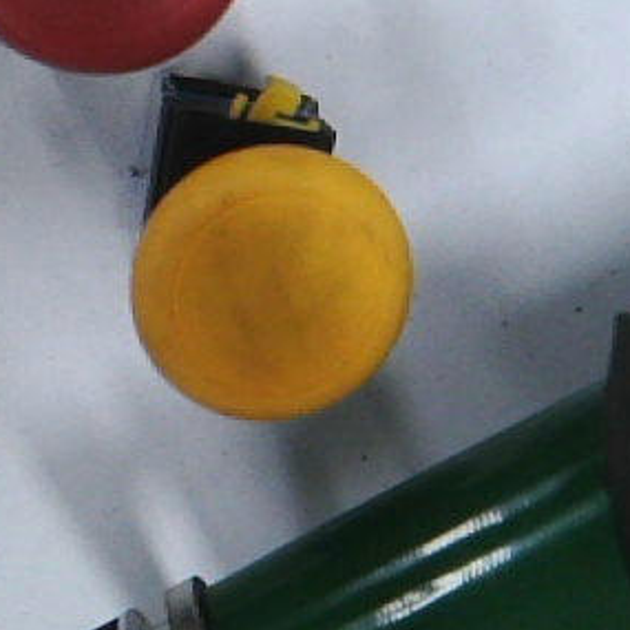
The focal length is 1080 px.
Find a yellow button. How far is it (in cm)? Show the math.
Pixel: (273, 273)
Endpoints: (133, 282), (410, 282)
Size in pixels = 410 - 133 = 277 px
Physical size ≈ 3.7 cm
Depth = focal length * physical size / size in pixels = 1080 * 3.7 / 277 = 14.4 cm
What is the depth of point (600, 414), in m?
0.171
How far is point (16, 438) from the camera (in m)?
0.219
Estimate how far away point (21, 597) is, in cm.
22.7
